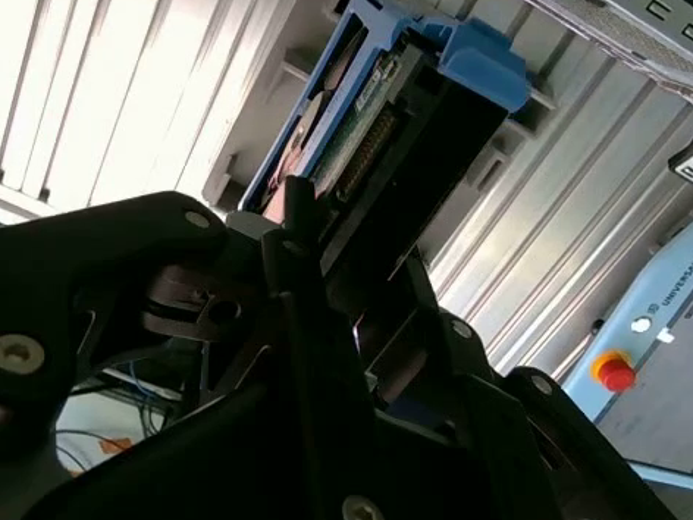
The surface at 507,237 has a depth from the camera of 52.5 centimetres.
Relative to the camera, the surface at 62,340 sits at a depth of 7.1 centimetres.
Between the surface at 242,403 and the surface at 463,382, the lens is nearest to the surface at 242,403.
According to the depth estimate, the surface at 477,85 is 11.6 centimetres from the camera.
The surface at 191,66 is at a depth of 44.1 centimetres.
